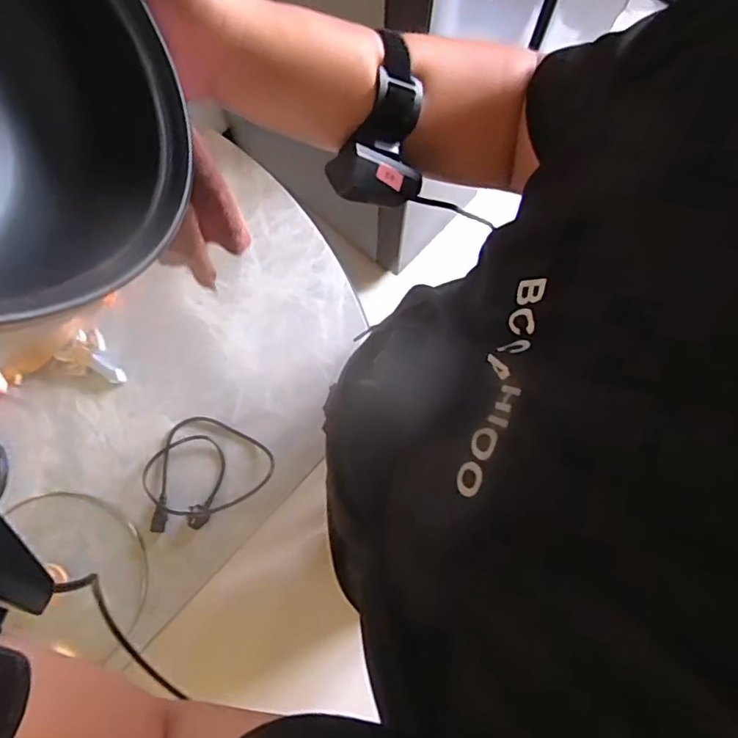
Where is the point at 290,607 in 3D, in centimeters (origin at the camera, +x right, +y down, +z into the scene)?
(-22.8, 68.9, 167.1)

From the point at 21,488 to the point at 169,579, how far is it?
28.7 centimetres

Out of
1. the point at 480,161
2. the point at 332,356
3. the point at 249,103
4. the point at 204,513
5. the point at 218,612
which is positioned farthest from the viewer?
the point at 218,612

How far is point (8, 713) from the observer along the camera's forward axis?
0.210 metres

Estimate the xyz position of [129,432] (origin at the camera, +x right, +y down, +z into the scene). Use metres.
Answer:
(-0.376, 0.100, 0.909)

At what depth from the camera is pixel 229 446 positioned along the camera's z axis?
35.46 inches

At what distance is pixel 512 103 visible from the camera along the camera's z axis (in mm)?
431

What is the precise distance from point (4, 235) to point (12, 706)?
201mm

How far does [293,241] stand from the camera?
976 millimetres

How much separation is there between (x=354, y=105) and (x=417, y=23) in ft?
2.557

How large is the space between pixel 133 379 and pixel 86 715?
0.683 metres

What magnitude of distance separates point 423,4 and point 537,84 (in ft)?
2.389

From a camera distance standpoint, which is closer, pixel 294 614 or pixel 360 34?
pixel 360 34

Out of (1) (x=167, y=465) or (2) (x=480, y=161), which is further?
(1) (x=167, y=465)

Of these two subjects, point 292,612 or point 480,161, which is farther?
point 292,612

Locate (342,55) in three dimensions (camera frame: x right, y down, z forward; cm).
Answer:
(-1.7, -20.1, 37.2)

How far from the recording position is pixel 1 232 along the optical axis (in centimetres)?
27.2

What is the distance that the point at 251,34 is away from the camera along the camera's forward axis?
336 millimetres

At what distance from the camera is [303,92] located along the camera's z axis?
0.369m

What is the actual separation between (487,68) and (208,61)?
20.4 cm

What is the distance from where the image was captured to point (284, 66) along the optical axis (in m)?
0.353

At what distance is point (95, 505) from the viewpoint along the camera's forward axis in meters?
0.894

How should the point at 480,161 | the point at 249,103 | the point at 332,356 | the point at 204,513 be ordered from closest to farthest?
the point at 249,103 < the point at 480,161 < the point at 204,513 < the point at 332,356
